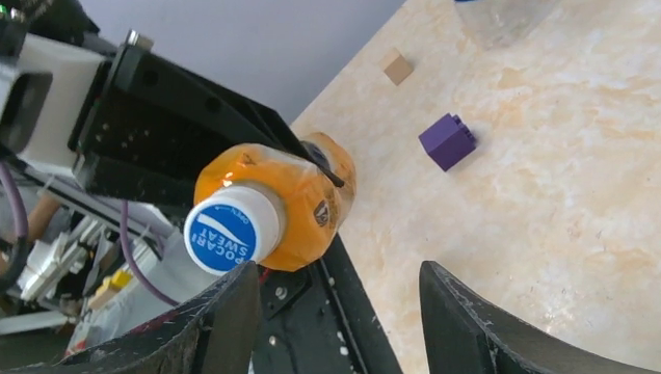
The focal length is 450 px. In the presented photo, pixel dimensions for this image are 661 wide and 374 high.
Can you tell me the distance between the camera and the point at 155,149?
0.810 ft

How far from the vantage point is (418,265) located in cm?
39.9

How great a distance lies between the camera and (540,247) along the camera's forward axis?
1.059 ft

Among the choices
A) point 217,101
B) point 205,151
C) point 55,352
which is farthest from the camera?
point 55,352

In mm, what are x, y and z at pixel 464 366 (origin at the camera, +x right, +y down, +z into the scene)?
(28, 38, 91)

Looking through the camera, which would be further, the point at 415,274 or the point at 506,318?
the point at 415,274

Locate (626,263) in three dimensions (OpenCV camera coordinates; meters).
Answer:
(0.190, 0.049, 0.275)

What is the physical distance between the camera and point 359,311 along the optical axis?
16.62 inches

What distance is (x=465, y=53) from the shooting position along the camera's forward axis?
1.714 ft

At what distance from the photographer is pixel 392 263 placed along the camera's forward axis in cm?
42.2

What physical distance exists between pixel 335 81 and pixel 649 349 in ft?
1.905

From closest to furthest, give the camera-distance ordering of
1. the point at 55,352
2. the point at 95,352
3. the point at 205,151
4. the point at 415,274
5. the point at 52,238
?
the point at 95,352 < the point at 205,151 < the point at 415,274 < the point at 52,238 < the point at 55,352

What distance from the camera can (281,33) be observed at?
737mm

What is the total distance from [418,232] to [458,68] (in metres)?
0.213

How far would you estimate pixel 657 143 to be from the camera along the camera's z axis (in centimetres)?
30.3

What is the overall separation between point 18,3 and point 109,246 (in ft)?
3.144

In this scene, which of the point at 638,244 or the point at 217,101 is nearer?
the point at 217,101

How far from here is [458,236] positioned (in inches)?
15.08

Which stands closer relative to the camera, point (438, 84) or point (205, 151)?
point (205, 151)

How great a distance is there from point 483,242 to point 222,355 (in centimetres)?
29.9

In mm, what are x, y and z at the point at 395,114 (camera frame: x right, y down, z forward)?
(80, -88, 555)

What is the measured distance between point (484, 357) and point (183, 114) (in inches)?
7.63

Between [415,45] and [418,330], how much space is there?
404 millimetres
